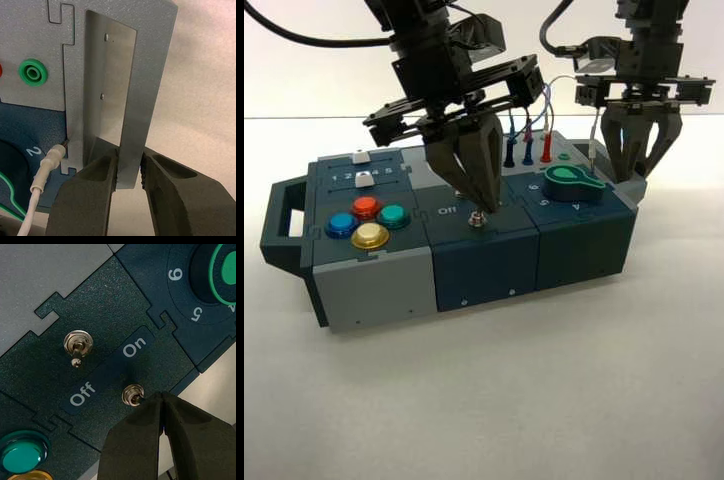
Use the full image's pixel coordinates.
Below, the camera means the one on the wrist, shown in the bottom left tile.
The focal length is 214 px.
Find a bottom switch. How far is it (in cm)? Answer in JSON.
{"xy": [133, 395], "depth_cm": 15.4}
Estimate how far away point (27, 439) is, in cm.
13.4
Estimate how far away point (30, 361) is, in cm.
12.3
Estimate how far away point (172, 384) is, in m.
0.17
